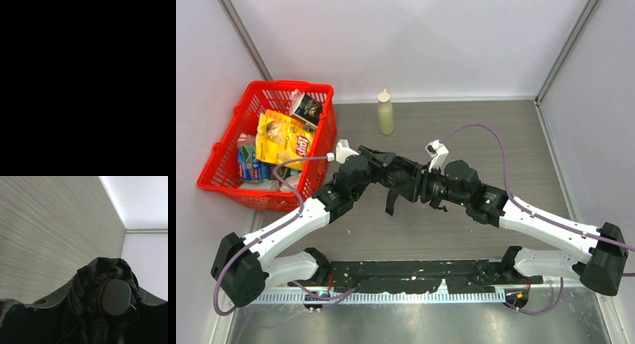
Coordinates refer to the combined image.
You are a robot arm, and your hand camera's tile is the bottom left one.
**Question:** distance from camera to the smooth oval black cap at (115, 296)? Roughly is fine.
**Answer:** 8 cm

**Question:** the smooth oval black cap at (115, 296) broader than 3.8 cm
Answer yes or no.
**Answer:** No

